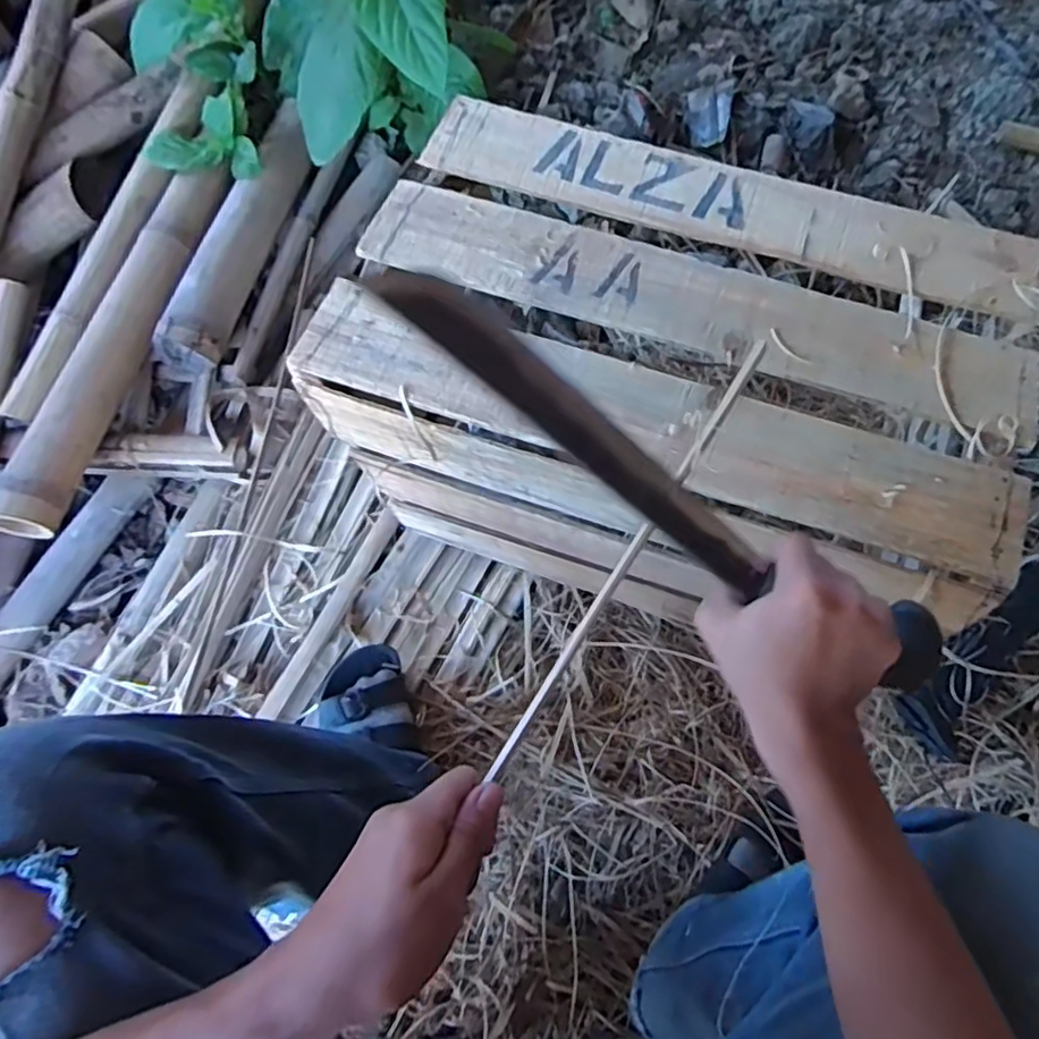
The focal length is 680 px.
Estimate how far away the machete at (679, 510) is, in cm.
39.3
